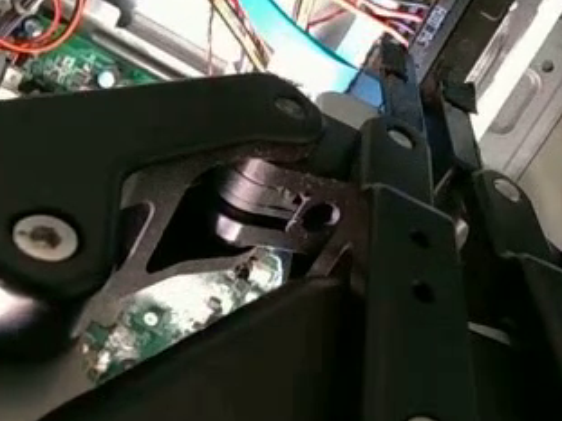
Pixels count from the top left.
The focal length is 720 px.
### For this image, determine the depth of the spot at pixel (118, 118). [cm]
From where the picture was taken, the spot at pixel (118, 118) is about 9.2 cm away.

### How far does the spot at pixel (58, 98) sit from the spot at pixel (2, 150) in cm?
The distance of the spot at pixel (2, 150) from the spot at pixel (58, 98) is about 1.3 cm.

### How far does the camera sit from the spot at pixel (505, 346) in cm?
Along the camera's viewing axis, the spot at pixel (505, 346) is 9.2 cm out.

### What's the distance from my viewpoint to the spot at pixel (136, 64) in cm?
From the viewpoint of this photo, the spot at pixel (136, 64) is 37.0 cm away.

